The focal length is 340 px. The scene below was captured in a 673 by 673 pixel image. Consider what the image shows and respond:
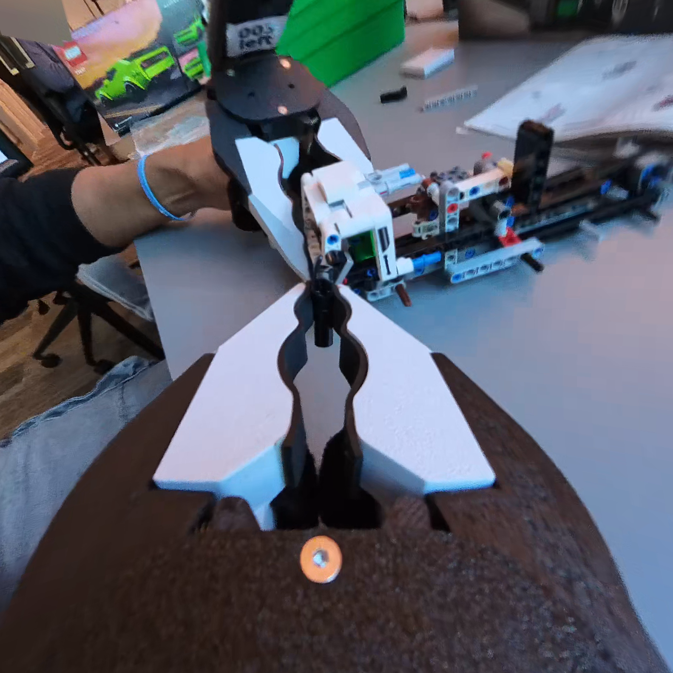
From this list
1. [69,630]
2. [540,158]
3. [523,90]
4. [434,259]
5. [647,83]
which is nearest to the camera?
[69,630]

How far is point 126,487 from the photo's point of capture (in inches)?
2.48

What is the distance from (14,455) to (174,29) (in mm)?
711

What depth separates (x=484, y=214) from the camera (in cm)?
18.2

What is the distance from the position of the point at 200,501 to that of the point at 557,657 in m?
0.05

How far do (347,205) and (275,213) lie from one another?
5.9 cm

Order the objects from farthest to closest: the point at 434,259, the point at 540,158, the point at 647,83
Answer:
the point at 647,83
the point at 434,259
the point at 540,158

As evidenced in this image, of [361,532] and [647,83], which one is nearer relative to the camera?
[361,532]

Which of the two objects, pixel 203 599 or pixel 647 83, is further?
pixel 647 83

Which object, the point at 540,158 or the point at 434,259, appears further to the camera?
the point at 434,259

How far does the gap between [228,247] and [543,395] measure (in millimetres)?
283

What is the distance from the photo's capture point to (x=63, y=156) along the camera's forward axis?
327.9cm

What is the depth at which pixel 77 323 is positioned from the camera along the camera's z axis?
1.71m

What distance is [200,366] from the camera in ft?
0.30

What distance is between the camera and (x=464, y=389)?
0.279 ft

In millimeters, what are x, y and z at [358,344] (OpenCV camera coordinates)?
(6, 2, 99)

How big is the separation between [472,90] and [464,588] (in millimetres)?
433

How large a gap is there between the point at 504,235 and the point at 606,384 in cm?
8.5

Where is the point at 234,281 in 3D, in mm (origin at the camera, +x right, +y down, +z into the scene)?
(-88, -49, 288)

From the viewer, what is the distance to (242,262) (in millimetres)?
301

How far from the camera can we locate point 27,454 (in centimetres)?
41.0

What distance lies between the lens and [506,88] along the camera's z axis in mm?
339

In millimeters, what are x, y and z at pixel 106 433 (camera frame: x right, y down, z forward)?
(-281, 116, 414)
